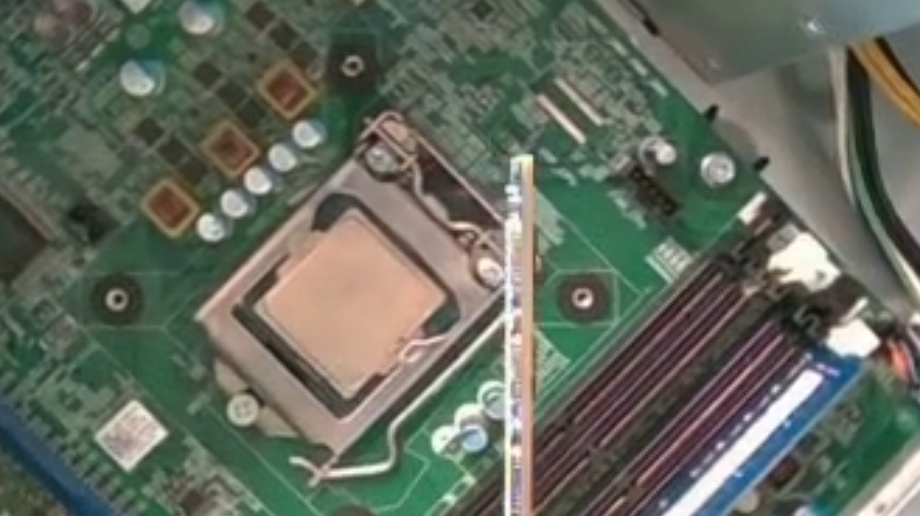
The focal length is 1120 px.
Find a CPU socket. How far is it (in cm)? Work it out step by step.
Location: (357, 304)
Opposite edges: (264, 399), (471, 193)
Span in the image = √((471 − 264)² + (399 − 193)²) = 292 px
Real span ≈ 6.6 cm
Depth = focal length × real span / span in the image = 1120 × 6.6 / 292 = 25.3 cm
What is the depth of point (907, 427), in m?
0.265
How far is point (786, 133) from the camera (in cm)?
27.3
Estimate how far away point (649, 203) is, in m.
0.253
